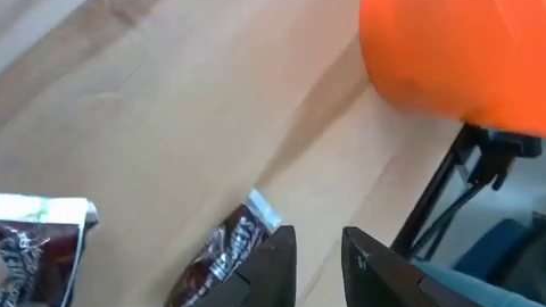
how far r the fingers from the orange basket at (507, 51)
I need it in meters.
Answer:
0.11m.
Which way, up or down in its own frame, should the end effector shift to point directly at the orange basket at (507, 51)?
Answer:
Up.
